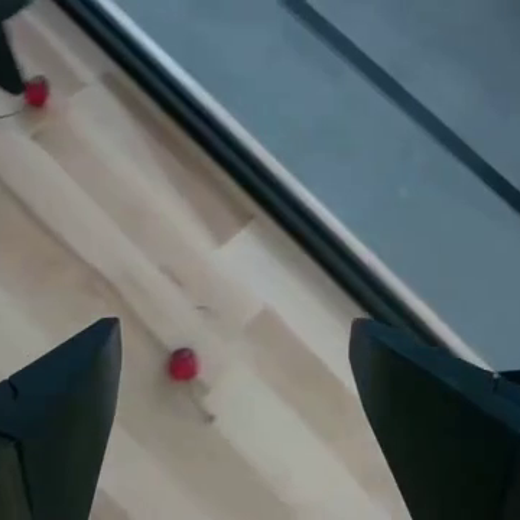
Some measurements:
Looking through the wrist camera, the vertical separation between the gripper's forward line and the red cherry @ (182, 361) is 4.6 inches down.
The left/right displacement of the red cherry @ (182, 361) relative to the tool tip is 1.0 inches to the left.
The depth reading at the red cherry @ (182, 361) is 12.2 inches.
